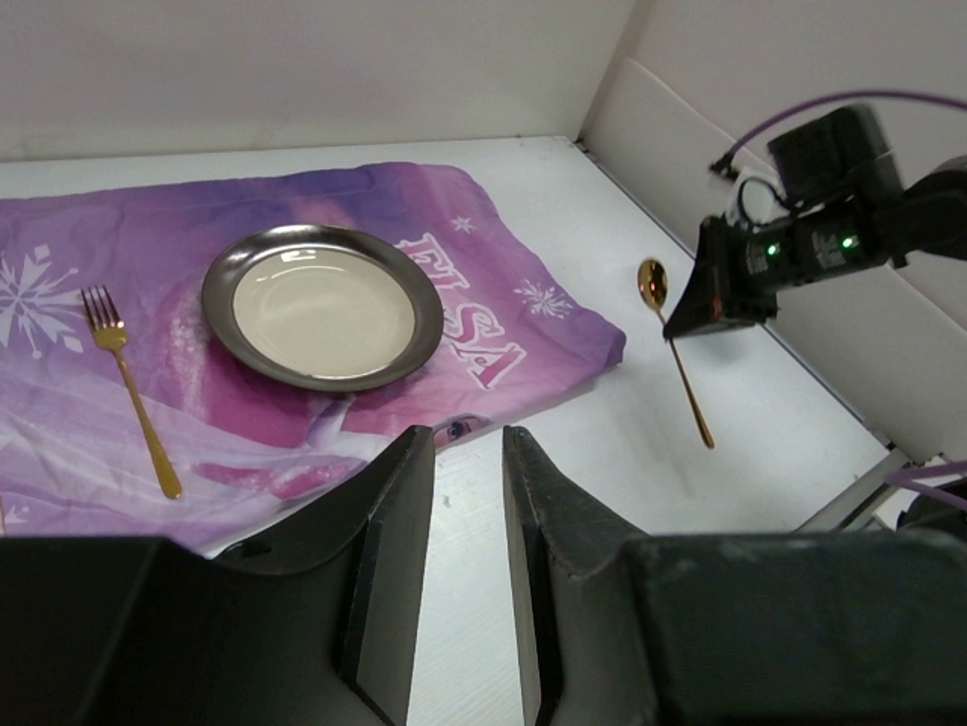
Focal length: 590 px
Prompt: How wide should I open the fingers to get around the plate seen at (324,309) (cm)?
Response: 22.0 centimeters

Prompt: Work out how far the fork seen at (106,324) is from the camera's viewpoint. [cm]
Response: 49.5 centimeters

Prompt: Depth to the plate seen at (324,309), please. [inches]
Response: 22.7 inches

